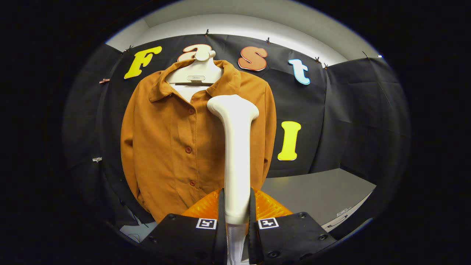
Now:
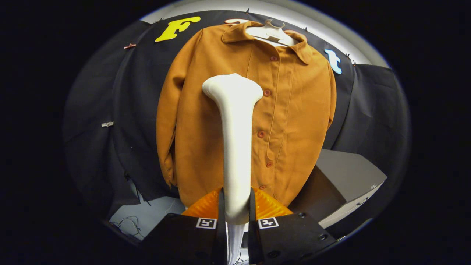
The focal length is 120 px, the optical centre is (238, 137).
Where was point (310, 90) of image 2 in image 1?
hidden
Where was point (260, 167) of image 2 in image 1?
hidden
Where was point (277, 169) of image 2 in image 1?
hidden
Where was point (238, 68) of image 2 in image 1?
[163, 129]
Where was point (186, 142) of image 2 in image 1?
[144, 187]
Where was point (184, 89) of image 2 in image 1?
[133, 148]
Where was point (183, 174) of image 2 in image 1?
[150, 208]
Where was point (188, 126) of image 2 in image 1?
[142, 177]
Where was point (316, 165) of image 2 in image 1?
hidden
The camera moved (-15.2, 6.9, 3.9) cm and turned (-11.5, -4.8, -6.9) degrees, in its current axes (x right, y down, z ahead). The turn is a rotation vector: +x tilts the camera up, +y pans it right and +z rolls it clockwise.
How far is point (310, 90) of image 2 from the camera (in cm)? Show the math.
Match in image 1: hidden, so can't triangulate
Estimated depth ≈ 22.8 cm
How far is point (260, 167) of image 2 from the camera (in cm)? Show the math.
Match in image 1: hidden, so can't triangulate
Estimated depth ≈ 26.9 cm
